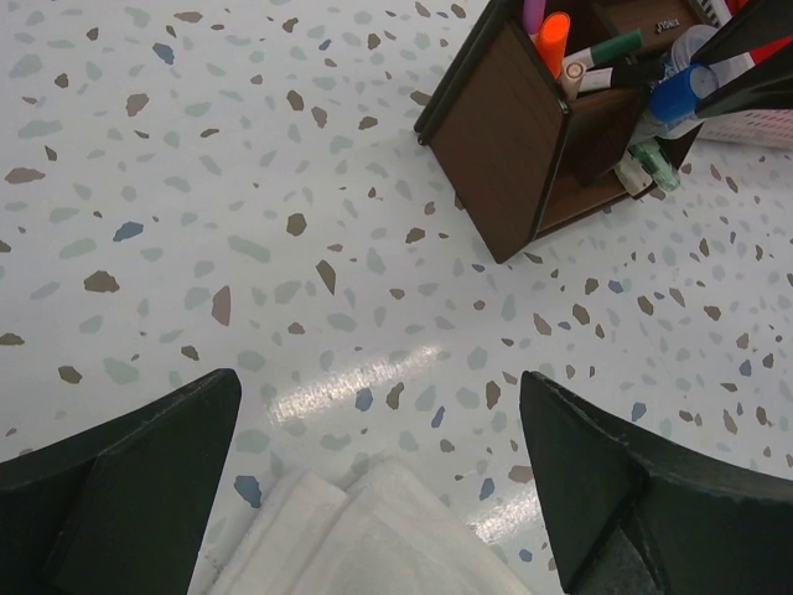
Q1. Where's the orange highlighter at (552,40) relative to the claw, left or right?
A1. right

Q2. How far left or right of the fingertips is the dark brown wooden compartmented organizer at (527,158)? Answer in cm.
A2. right by 9 centimeters

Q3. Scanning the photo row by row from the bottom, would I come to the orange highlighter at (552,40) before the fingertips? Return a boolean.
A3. false

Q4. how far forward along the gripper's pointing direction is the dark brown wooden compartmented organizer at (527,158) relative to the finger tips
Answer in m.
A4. 0.20 meters

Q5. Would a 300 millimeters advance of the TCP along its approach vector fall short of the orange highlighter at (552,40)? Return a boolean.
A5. false

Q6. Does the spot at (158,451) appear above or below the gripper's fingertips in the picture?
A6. below

